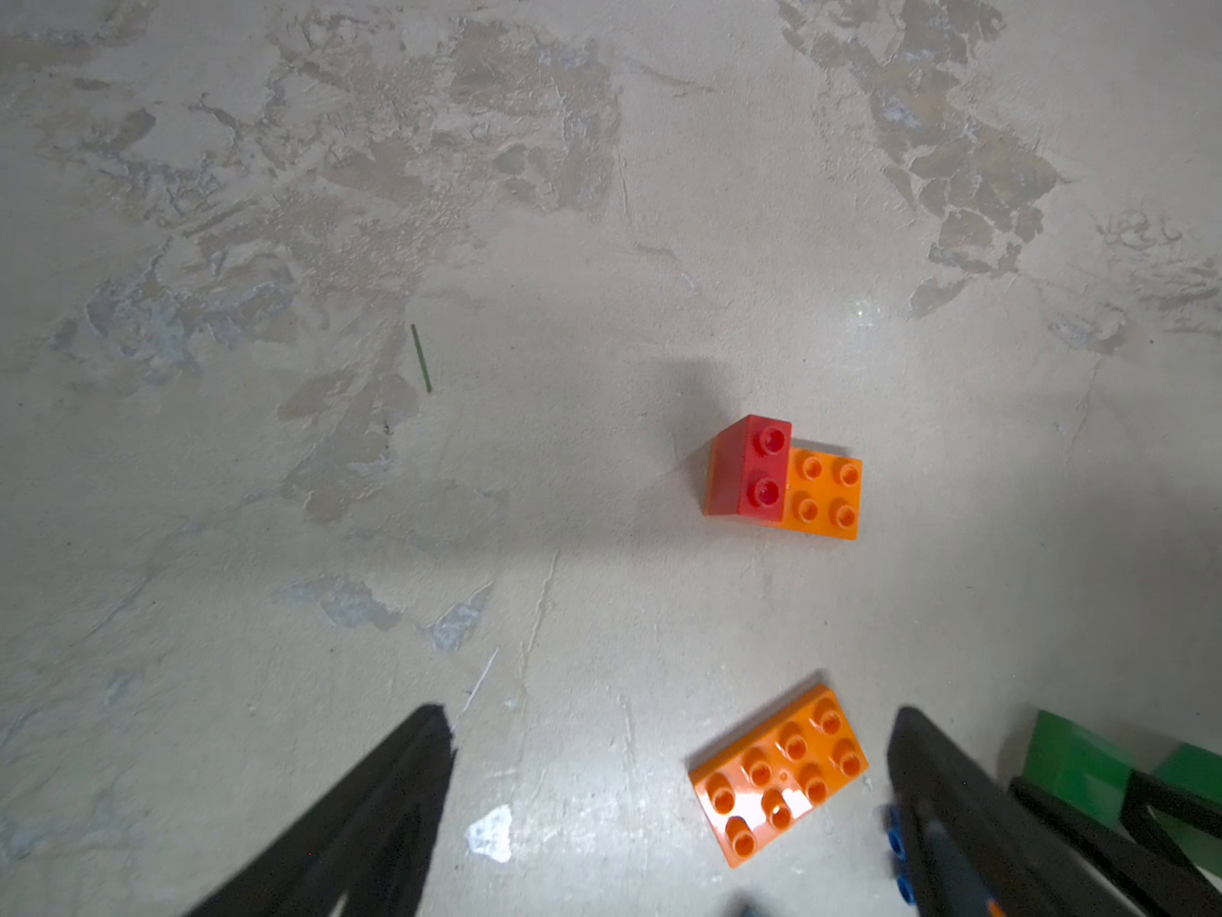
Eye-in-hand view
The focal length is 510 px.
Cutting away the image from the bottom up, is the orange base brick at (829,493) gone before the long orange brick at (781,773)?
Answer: No.
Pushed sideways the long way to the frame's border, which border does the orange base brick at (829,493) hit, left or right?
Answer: Left.
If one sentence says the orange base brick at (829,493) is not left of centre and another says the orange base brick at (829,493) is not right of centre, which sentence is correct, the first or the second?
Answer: The first.
